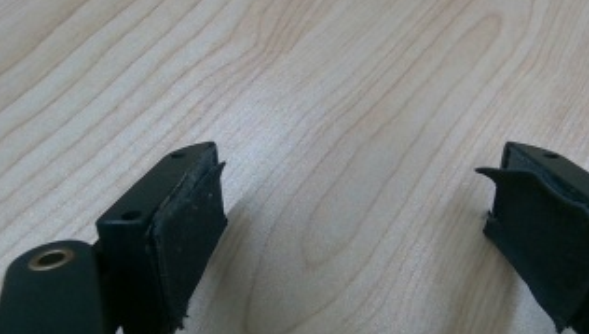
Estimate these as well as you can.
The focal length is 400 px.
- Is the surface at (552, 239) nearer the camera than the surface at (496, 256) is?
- yep
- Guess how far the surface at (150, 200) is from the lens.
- Estimated at 7.4cm.
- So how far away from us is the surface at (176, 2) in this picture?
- 14.5cm.
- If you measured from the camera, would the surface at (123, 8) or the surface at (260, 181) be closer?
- the surface at (260, 181)
